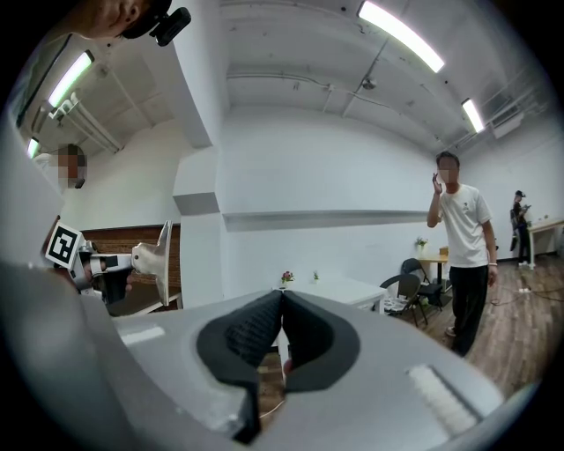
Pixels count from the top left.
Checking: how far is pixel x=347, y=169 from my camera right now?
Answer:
1.445 m
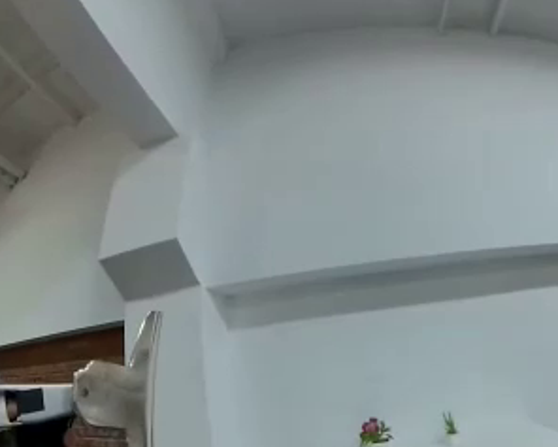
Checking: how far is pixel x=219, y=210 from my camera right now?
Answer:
1.332 m
